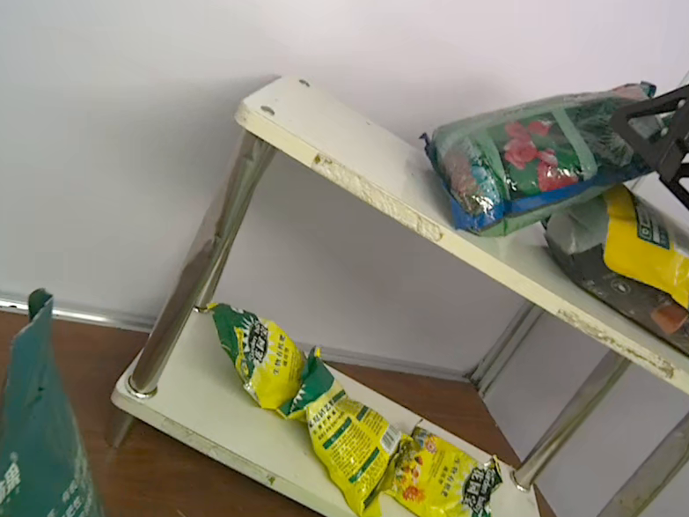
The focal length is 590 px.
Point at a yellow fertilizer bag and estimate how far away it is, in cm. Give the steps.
Position in the image: (358, 440)
Edge pixels: (320, 459), (370, 408)
Size in the image = √((370 − 320)² + (459 − 408)²) = 71 px
True size ≈ 6.9 cm
Distance = focal length × true size / size in the image = 590 × 6.9 / 71 = 57.3 cm
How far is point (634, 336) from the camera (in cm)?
49.9
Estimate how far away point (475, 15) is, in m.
0.706
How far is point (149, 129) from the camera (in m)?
0.624
